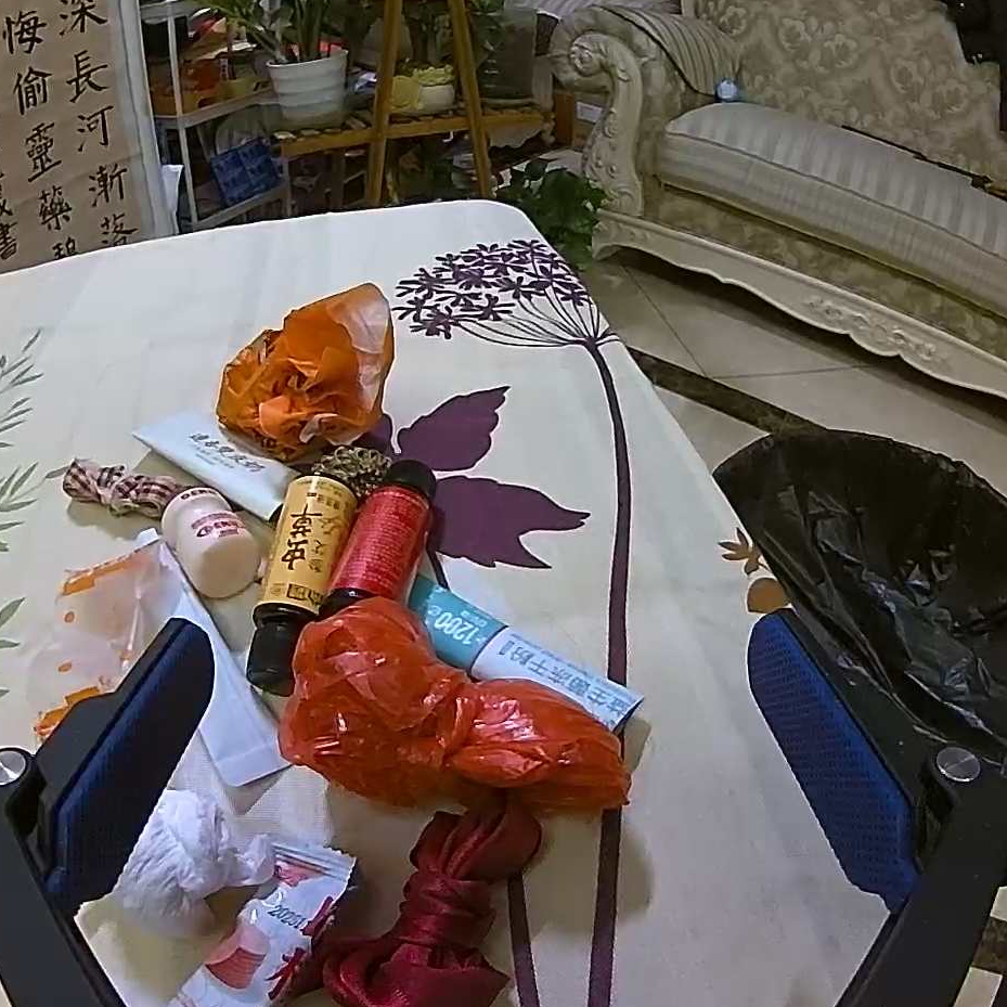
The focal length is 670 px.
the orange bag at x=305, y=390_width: 0.049 metres
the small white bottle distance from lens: 0.192 metres
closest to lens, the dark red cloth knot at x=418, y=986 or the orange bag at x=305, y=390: The dark red cloth knot
